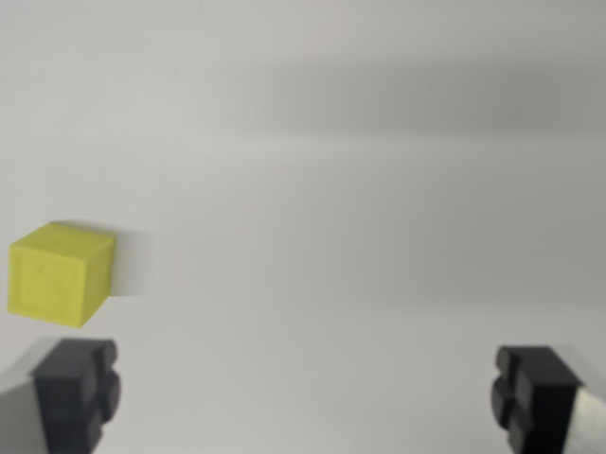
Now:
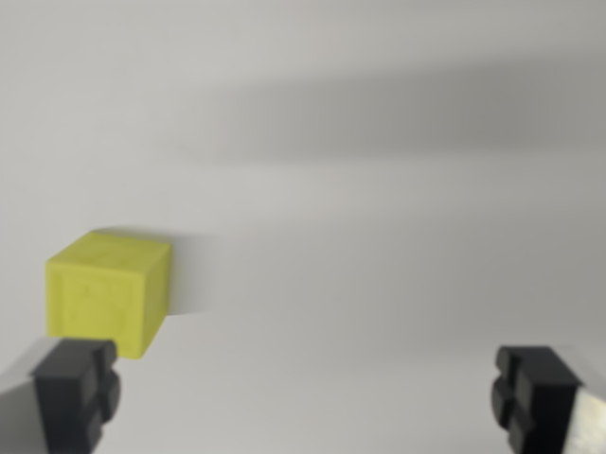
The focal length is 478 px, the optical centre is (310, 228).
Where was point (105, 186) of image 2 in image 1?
[64, 187]
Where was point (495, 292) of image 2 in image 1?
[377, 294]
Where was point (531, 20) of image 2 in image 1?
[407, 83]
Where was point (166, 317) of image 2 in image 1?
[108, 297]
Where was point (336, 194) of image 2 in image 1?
[252, 207]
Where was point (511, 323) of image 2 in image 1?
[389, 320]
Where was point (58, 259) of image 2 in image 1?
[18, 244]
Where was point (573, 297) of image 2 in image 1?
[438, 302]
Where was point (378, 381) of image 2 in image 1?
[281, 361]
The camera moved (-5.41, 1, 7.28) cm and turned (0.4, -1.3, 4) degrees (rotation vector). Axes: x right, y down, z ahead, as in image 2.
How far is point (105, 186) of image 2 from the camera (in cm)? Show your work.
In image 1: (64, 187)
Lens distortion: small
With the camera's turn undone = (64, 187) rotated by (-0.4, 1.3, -4) degrees = (76, 207)
Shift in x = 76 - 105 = -29 px
Pixels from centre = 76 - 310 = -234 px
Depth = (focal length × move right - pixels from centre × move ahead) / shift = (478 × (-5.41) - (-234) × 7.28) / (-29) = (-2585.98 - (-1703.52)) / (-29) = -882.46 / (-29) = 30.4 cm
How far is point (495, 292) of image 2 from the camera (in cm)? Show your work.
In image 1: (377, 294)
Lens distortion: small
With the camera's turn undone = (377, 294) rotated by (-0.4, 1.3, -4) degrees = (393, 292)
Shift in x = 393 - 495 = -102 px
Pixels from centre = 393 - 310 = 83 px
Depth = (focal length × move right - pixels from centre × move ahead) / shift = (478 × (-5.41) - 83 × 7.28) / (-102) = (-2585.98 - 604.24) / (-102) = -3190.22 / (-102) = 31.3 cm
